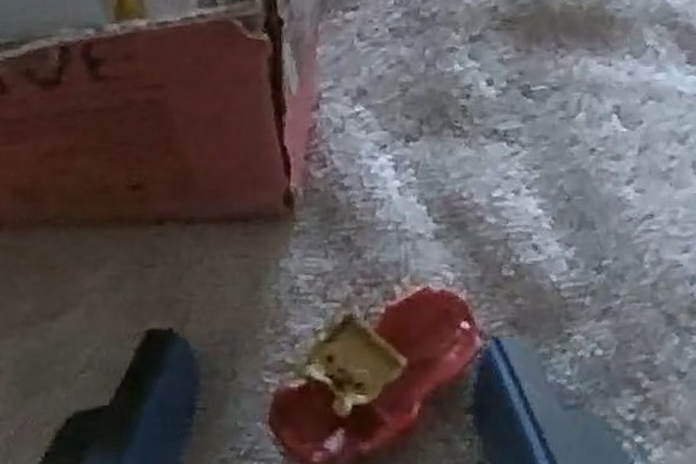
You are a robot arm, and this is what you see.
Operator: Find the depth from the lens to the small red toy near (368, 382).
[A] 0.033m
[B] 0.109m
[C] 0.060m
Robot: B
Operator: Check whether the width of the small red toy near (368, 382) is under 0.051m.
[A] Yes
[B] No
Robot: A
